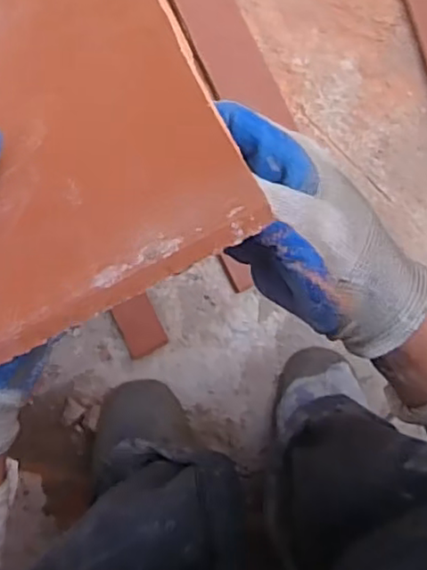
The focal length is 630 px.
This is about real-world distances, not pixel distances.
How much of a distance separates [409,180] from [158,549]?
0.445 metres

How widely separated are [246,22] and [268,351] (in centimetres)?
33.8

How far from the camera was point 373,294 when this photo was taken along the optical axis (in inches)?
12.26

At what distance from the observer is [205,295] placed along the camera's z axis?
0.652 m

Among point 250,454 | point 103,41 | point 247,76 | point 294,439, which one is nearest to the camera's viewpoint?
point 103,41

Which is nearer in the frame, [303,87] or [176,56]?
[176,56]

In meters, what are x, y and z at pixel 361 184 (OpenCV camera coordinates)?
(0.153, -0.105, 0.657)

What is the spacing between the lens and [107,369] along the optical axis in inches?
25.81

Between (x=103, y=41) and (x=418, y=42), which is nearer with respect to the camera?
(x=103, y=41)

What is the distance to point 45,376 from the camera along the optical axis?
65.2cm

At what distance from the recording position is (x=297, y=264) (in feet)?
0.996

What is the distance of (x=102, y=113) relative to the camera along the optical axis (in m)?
0.307

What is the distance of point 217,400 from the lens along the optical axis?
670 millimetres

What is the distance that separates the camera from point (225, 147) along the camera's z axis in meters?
0.247

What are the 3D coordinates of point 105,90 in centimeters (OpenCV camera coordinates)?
(-5.6, -10.2, 32.0)

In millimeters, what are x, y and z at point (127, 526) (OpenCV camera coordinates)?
(-48, 132, 363)

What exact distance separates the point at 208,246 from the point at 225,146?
0.157 ft

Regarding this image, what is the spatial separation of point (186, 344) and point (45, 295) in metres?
0.431

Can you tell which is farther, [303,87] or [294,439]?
[303,87]

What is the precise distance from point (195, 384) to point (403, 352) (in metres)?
0.346

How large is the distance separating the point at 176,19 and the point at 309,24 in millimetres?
138

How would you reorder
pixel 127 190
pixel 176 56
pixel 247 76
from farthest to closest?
1. pixel 247 76
2. pixel 176 56
3. pixel 127 190

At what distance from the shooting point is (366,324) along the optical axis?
0.328 metres
